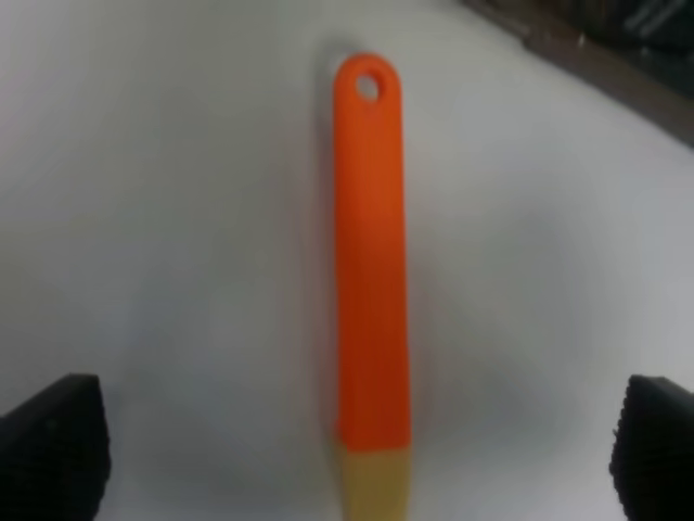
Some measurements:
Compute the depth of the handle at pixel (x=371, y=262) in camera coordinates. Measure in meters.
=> 0.133
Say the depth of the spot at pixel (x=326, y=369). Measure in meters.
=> 0.144
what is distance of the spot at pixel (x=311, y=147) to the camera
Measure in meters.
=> 0.150
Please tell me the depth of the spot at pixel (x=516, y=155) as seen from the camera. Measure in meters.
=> 0.161
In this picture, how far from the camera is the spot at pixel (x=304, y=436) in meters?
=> 0.140
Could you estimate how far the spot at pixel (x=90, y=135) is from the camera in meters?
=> 0.140
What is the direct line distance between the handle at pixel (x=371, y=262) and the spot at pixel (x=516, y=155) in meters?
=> 0.052
